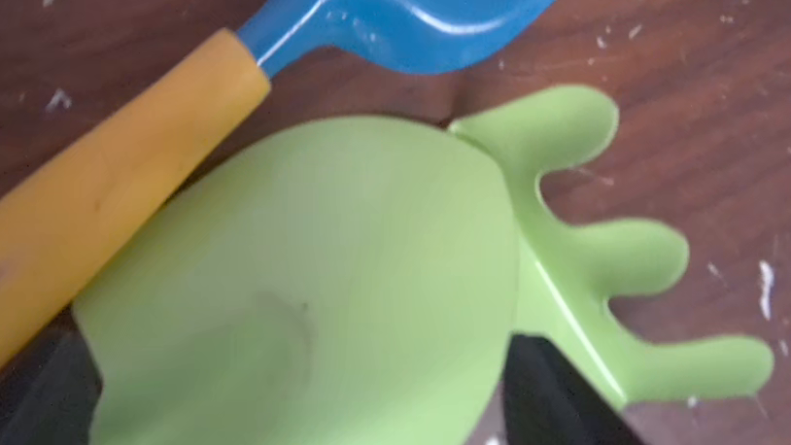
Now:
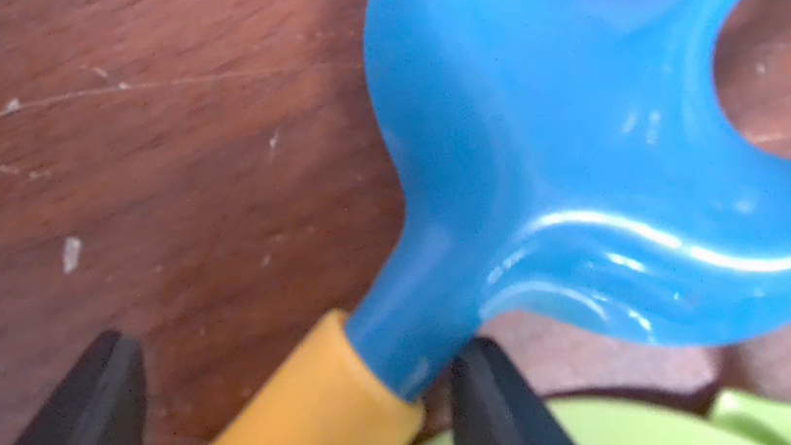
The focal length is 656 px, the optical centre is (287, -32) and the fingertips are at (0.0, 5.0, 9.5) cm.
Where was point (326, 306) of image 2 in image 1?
[220, 26]
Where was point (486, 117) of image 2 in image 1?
out of view
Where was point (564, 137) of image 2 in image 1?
out of view
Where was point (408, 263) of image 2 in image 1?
[274, 2]
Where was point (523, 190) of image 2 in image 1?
out of view
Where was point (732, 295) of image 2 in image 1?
[445, 41]
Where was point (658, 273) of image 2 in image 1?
[407, 24]
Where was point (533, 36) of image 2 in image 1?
out of view
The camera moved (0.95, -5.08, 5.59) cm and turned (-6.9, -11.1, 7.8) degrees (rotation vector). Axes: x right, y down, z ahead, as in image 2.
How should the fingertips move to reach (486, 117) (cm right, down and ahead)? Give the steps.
Match in image 1: out of view, so can't triangulate
Depth by eye ≈ 8.4 cm
Right of the camera = (x - centre x) × depth / focal length = (486 - 287) × 8.4 / 656 = 2.5 cm
Down from the camera = (y - centre y) × depth / focal length = (117 - (-32)) × 8.4 / 656 = 1.9 cm
Offset = (right, down, depth) - fingertips = (2.5, 1.9, 8.4) - (0.0, 5.0, 9.5) = (2.5, -3.1, -1.1) cm
Would closing now pinch that exact spot? no
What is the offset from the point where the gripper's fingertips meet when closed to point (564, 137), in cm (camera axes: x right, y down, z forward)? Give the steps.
Match in image 1: out of view, so can't triangulate
Depth by eye ≈ 8.3 cm
Right of the camera = (x - centre x) × depth / focal length = (564 - 287) × 8.3 / 656 = 3.5 cm
Down from the camera = (y - centre y) × depth / focal length = (137 - (-32)) × 8.3 / 656 = 2.1 cm
Offset = (right, down, depth) - fingertips = (3.5, 2.1, 8.3) - (0.0, 5.0, 9.5) = (3.5, -2.9, -1.2) cm
Would closing now pinch that exact spot? no
